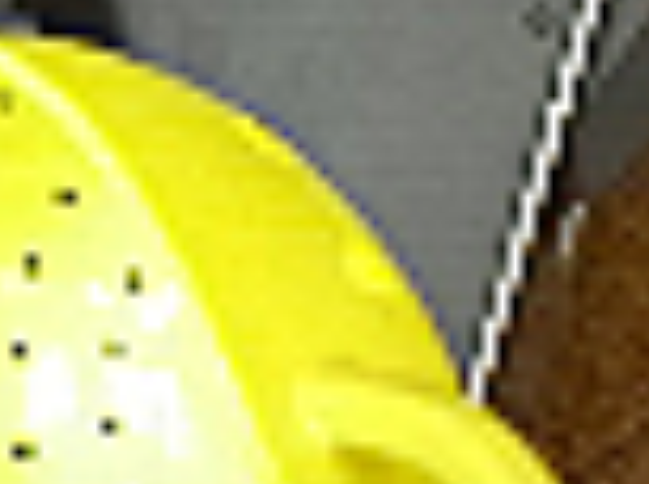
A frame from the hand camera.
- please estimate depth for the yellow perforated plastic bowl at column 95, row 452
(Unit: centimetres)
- Roughly 19.8 cm
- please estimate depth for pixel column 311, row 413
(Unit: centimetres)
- Roughly 12.2 cm
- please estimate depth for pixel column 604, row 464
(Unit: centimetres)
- Roughly 70.2 cm
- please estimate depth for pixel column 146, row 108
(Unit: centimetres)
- Roughly 15.0 cm
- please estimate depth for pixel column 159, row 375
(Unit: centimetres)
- Roughly 19.8 cm
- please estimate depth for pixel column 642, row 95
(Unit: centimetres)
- Roughly 39.4 cm
